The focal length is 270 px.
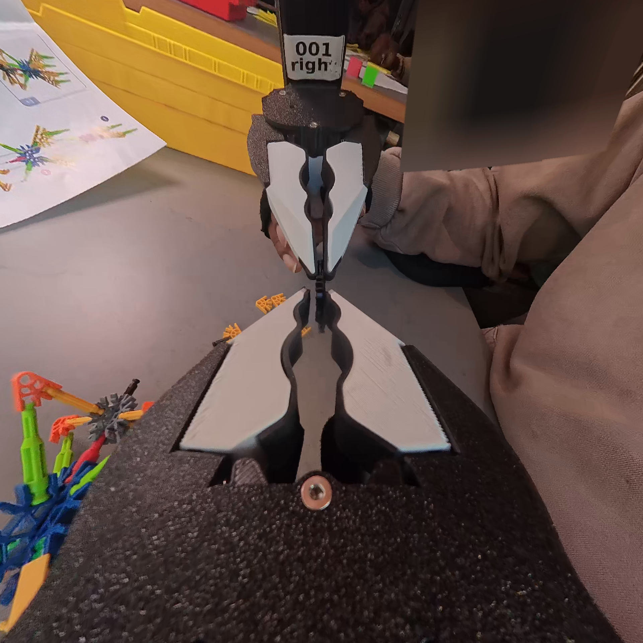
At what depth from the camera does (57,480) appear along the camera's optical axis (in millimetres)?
105

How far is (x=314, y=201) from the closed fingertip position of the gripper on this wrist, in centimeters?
10.9

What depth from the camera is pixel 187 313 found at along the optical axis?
8.52 inches

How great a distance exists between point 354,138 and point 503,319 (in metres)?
0.319

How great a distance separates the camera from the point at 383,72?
79.3 cm

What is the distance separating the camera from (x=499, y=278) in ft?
1.245

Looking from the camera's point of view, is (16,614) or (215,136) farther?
(215,136)

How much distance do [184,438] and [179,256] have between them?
0.229 metres

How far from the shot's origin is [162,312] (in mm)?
211

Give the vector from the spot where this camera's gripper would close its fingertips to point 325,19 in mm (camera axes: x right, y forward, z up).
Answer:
(3, 11, 169)

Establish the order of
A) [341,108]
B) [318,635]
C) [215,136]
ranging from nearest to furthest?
[318,635]
[341,108]
[215,136]

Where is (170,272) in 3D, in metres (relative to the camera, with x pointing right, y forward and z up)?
(-0.133, 0.238, 0.044)

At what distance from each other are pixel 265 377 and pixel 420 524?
0.173 feet

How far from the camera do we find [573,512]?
0.178 metres

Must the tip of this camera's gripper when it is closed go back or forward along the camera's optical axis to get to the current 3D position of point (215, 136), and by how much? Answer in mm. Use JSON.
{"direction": "forward", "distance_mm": 203}

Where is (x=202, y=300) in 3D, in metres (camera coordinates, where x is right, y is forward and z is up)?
(-0.100, 0.228, 0.017)

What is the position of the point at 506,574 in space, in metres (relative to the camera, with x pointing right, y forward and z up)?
(0.029, 0.042, -0.040)

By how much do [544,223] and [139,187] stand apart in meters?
0.453

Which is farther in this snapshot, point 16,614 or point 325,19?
point 325,19

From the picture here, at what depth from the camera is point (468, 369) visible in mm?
273

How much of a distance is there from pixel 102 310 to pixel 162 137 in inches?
11.61

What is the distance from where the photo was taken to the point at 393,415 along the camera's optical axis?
0.072m

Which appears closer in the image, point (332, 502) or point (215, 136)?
point (332, 502)

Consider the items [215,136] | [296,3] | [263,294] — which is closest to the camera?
[296,3]

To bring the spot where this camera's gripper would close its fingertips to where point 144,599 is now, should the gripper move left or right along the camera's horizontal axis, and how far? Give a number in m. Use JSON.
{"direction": "left", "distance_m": 0.026}

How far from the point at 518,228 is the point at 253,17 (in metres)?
0.889

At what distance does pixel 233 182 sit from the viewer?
36.9 centimetres
